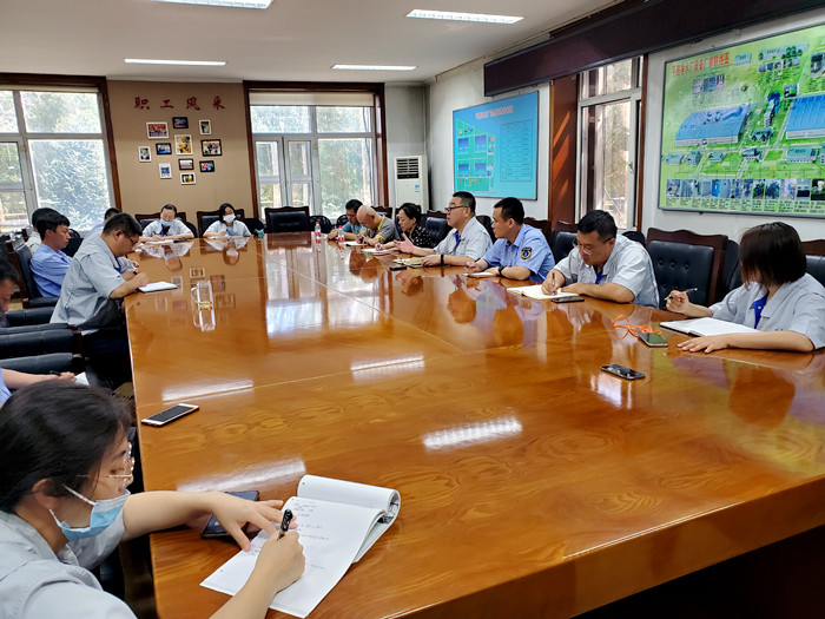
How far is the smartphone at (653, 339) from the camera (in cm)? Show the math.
Edges: (639, 339), (665, 339)
Actual size parallel to the image plane ≈ 10.8 cm
Size in pixels = 665 − 639 = 26 px
Focal length ≈ 620 px
Distance from the camera = focal length × actual size / size in pixels = 620 × 10.8 / 26 = 257.5 cm
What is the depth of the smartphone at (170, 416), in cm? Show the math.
Edges: (147, 426), (196, 404)
Actual size parallel to the image plane ≈ 16.8 cm
Size in pixels = √((196 − 147)² + (426 − 404)²) = 54 px
Distance from the camera = focal length × actual size / size in pixels = 620 × 16.8 / 54 = 192.9 cm
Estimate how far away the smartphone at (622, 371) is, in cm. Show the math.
Edges: (602, 365), (641, 379)
Actual size parallel to the image plane ≈ 14.5 cm
Size in pixels = √((641 − 602)² + (379 − 365)²) = 41 px
Distance from the camera = focal length × actual size / size in pixels = 620 × 14.5 / 41 = 219.3 cm
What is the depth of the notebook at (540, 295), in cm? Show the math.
Edges: (508, 288), (583, 299)
Actual size parallel to the image plane ≈ 43.7 cm
Size in pixels = √((583 − 508)² + (299 − 288)²) = 76 px
Distance from the camera = focal length × actual size / size in pixels = 620 × 43.7 / 76 = 356.5 cm
